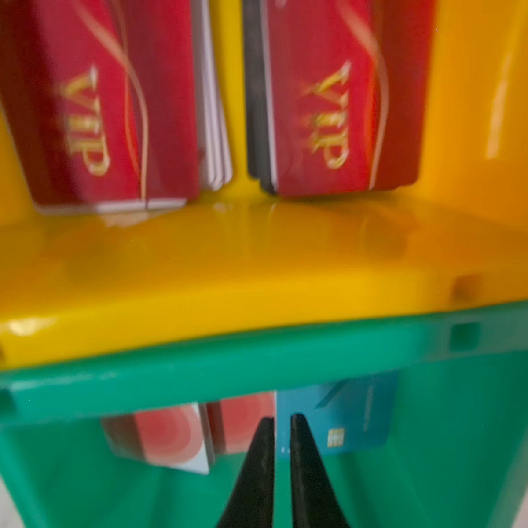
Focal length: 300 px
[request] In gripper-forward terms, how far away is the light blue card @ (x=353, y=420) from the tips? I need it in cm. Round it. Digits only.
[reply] 3
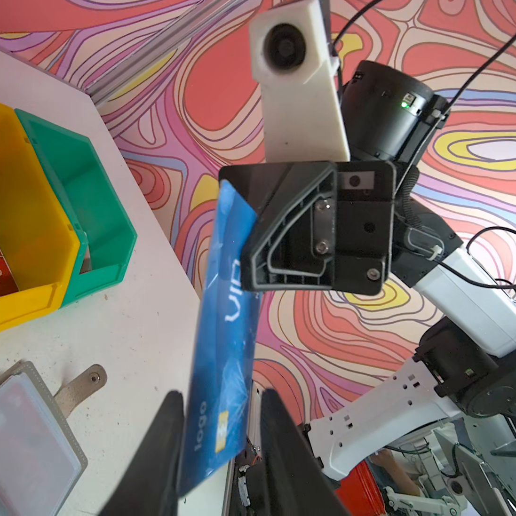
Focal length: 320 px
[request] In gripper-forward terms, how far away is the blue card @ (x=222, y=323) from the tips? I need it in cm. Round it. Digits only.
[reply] 2
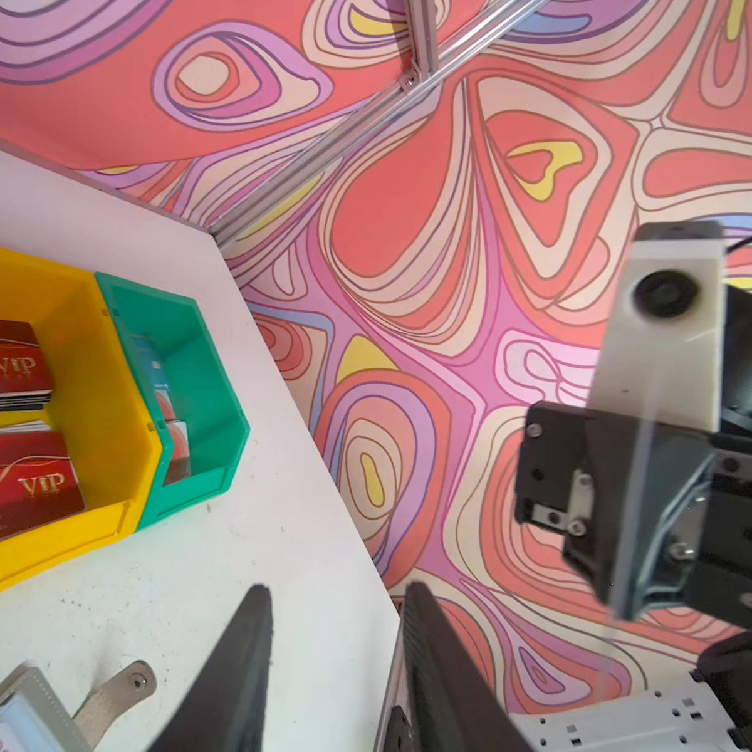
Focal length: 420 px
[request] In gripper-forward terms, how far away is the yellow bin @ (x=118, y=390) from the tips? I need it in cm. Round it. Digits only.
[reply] 20
